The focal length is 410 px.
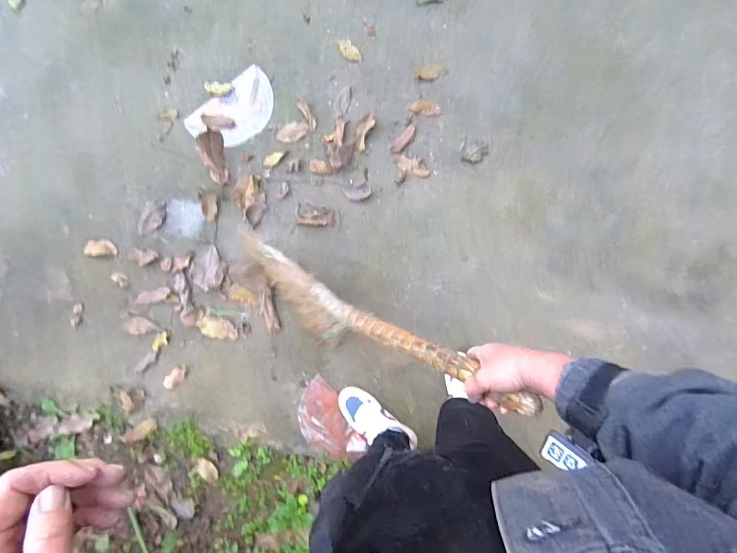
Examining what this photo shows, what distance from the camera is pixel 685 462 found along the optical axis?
0.303 m

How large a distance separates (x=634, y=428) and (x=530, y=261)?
43.98 inches

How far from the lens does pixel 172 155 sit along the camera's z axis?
134.1cm

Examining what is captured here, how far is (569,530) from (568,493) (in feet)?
0.085

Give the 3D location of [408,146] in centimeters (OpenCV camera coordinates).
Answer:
(13.7, -44.8, 139.6)

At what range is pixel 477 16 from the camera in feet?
5.019

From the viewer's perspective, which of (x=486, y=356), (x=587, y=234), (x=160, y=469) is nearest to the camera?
(x=486, y=356)

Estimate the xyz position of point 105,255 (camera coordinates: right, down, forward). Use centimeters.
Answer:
(-85.1, -6.8, 131.2)

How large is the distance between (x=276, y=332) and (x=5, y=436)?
890mm

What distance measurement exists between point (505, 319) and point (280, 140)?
3.161 ft

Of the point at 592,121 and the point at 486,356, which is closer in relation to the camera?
the point at 486,356

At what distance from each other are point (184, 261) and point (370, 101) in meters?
0.826

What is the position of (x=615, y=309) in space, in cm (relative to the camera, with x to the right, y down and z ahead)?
(84.9, 11.4, 139.6)

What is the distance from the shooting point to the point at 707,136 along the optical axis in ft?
5.303

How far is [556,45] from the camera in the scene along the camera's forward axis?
1.527m

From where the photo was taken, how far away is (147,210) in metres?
1.321

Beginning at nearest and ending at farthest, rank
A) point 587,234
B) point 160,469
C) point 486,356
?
point 486,356 < point 160,469 < point 587,234

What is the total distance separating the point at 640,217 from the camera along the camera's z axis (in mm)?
1477

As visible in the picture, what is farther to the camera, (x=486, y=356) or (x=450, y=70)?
(x=450, y=70)

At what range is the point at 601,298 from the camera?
139.8 centimetres

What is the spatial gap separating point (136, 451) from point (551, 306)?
1428 mm

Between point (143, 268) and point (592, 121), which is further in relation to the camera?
point (592, 121)

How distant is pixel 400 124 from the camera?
1401 millimetres
